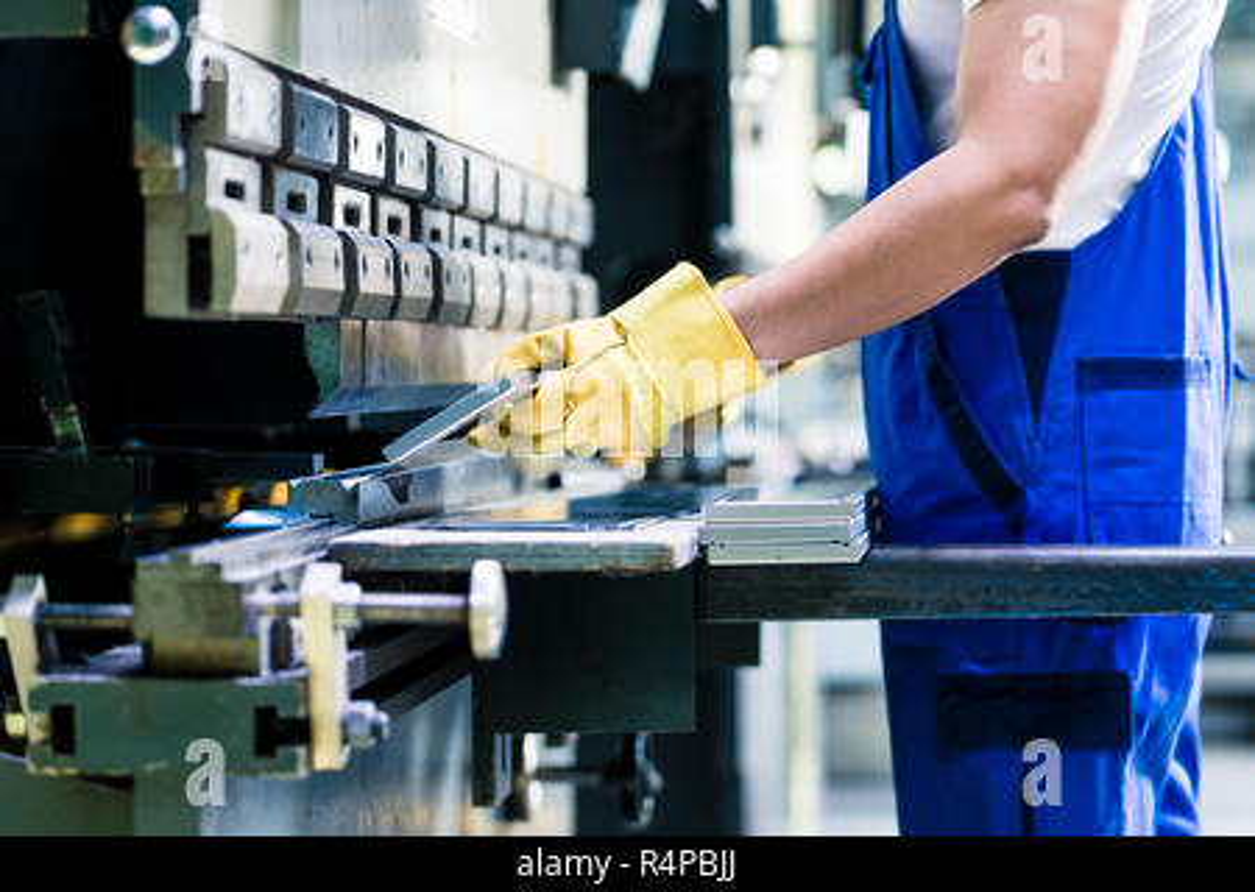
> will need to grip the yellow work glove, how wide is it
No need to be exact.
Best guess: 0.1 m.
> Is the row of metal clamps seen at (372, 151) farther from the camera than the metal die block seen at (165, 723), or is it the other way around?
My answer is the row of metal clamps.
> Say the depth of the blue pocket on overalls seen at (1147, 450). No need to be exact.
It's roughly 2.2 m from the lens.
